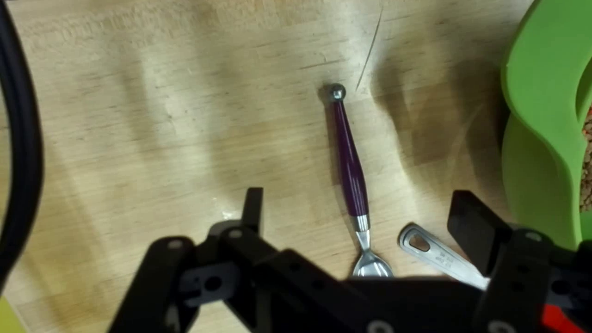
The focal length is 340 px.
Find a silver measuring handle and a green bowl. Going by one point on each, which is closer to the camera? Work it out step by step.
Silver measuring handle: pixel (441, 259), depth ≈ 23.5 cm
Green bowl: pixel (532, 115), depth ≈ 14.7 cm
Comparison: 14.7 < 23.5
Closer to the camera: green bowl
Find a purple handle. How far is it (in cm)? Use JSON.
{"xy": [352, 171], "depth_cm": 21.4}
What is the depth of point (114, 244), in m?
0.21
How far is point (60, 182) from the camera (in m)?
0.20
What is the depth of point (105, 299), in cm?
21.8
